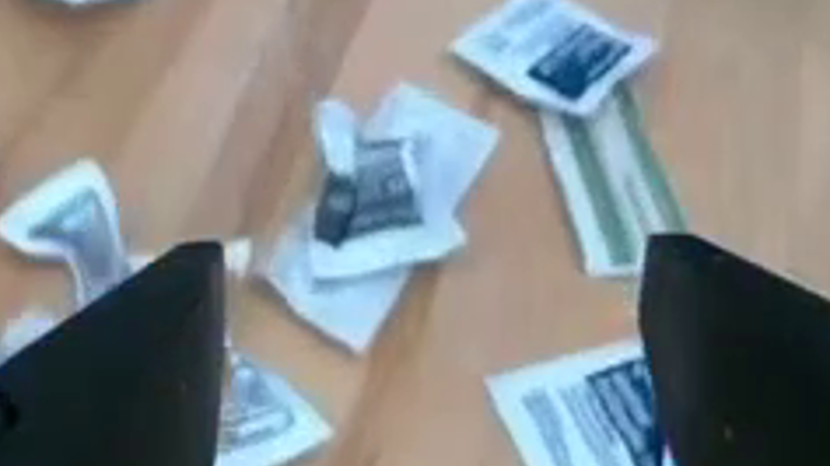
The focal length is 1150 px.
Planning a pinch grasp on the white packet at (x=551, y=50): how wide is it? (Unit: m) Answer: About 0.045 m.
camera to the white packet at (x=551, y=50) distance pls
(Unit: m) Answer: About 0.361 m.
